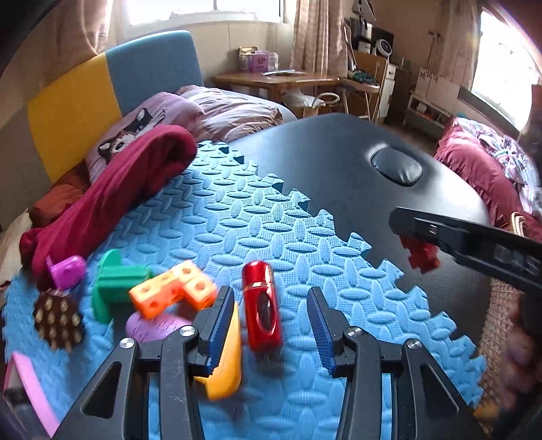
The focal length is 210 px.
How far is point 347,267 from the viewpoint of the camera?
0.190 metres

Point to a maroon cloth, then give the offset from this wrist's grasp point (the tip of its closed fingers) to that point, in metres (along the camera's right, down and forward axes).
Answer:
(119,190), offset (-0.183, -0.091, 0.071)

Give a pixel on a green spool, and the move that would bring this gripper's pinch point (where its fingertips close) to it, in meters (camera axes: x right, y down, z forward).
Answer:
[112, 284], offset (-0.132, 0.006, 0.005)

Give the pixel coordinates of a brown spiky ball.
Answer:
(58,322)

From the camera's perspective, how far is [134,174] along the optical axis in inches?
8.22

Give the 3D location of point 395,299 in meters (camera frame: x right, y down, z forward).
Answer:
(0.121, 0.060, 0.166)

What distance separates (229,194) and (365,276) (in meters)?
0.183

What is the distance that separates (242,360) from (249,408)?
0.041 meters

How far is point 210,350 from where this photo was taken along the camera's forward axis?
0.222 ft

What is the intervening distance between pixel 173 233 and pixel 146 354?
172 mm

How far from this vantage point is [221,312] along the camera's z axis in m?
0.090

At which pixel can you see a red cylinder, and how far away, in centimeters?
(261, 311), 14.1 centimeters

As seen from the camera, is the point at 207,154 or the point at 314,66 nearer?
the point at 207,154

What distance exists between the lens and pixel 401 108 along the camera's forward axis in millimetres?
1747

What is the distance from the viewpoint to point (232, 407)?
0.374 feet

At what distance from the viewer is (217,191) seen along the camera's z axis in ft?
0.849

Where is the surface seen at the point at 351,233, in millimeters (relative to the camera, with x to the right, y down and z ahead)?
(90, -3, 218)

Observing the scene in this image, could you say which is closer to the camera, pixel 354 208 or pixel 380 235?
pixel 380 235

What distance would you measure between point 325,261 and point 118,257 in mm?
208

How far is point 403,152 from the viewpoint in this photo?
0.406 metres

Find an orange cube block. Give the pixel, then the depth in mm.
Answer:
[173,291], 147 mm

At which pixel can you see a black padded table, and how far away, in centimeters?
(339, 162), 32.0 centimeters

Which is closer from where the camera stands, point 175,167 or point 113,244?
point 113,244
